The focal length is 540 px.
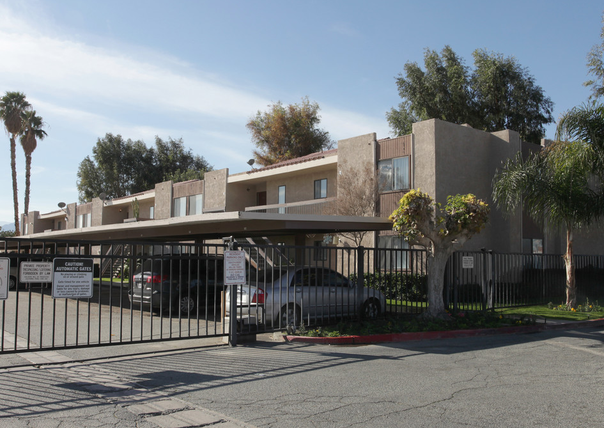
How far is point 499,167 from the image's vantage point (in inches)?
910

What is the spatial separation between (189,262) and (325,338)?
322 cm

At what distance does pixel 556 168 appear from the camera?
55.0 feet

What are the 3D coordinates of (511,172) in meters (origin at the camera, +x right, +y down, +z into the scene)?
(6.62, -1.30, 17.10)

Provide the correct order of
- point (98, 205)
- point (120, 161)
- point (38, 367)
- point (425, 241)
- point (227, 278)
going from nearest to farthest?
point (38, 367) → point (227, 278) → point (425, 241) → point (98, 205) → point (120, 161)

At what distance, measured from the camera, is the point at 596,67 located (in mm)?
26403

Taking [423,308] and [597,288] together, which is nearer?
[423,308]

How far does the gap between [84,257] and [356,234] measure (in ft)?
47.2

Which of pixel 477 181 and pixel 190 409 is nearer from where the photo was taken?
pixel 190 409

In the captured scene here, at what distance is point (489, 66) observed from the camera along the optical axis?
123ft

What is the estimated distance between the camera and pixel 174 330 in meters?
11.9

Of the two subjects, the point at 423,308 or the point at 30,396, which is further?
the point at 423,308

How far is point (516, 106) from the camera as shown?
3758 centimetres

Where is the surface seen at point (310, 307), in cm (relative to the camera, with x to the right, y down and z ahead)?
(18, 204, 1176)

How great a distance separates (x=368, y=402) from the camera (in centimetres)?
640

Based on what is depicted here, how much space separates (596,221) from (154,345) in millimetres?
15224

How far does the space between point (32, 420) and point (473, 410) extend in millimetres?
4768

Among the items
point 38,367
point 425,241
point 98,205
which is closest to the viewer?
point 38,367

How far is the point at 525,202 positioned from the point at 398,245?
5.88 meters

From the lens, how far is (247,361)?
8790 mm

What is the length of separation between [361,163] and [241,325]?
14.4 m

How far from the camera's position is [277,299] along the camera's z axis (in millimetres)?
11545

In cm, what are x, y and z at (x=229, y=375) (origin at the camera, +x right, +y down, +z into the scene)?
(-106, 234, 779)
